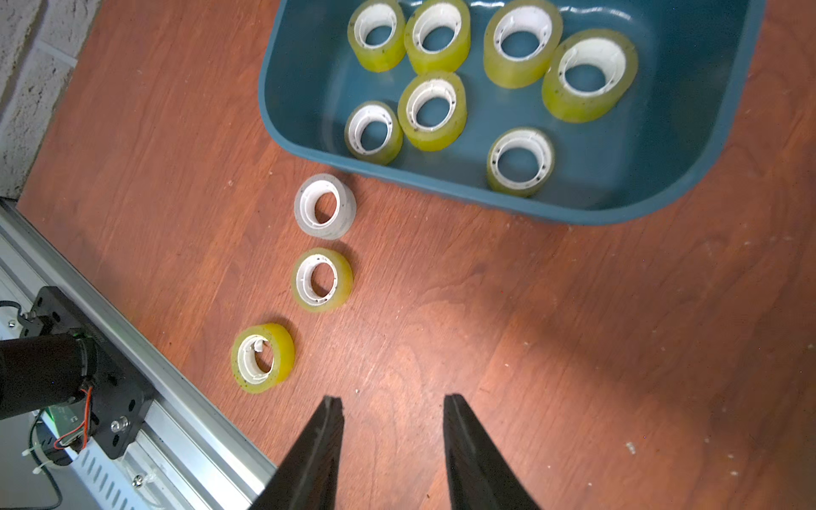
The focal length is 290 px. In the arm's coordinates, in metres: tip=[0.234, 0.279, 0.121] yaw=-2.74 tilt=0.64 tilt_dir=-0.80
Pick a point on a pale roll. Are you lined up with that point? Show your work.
Pale roll: pixel (346, 208)
Spot straight below the gripper: (441, 350)
Gap right in the image ≈ -0.069 m
Gap up in the image ≈ 0.097 m
Image right, in the arm's axes = (cos(yaw), sin(yaw)) = (cos(-2.74), sin(-2.74)) = (-0.920, -0.391)
Image up, in the arm's axes = (-sin(yaw), cos(yaw)) = (0.391, -0.920)
Move = gap right · image right + gap up · image up = -0.069 · (-0.920, -0.391) + 0.097 · (0.391, -0.920) = (0.101, -0.062) m
New position = tip + move = (0.234, 0.279) + (0.101, -0.062) = (0.335, 0.217) m
Length of the move = √(0.101² + (-0.062)²) = 0.119 m
Lined up (within 0.02 m)? 0.119 ≥ 0.02, so no
